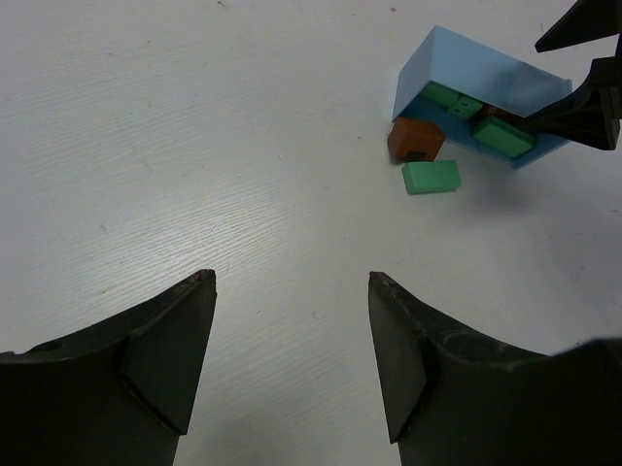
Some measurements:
Q1. Compared with panning right, does panning the camera left carry more or less chance of the green cube seen at 424,177 blocking the middle of the view?
A1. less

Q2. If I pad the canvas so the blue box seen at 448,58 ends up centred, which side needs the extra padding, right or left?
A2. right

Q3. Would turning the camera to the right make the brown block seen at 415,140 drift toward the edge of the frame?
A3. no

Q4. Moving the blue box seen at 448,58 which way, left or right, would make it less off-centre in the picture?
A4. left

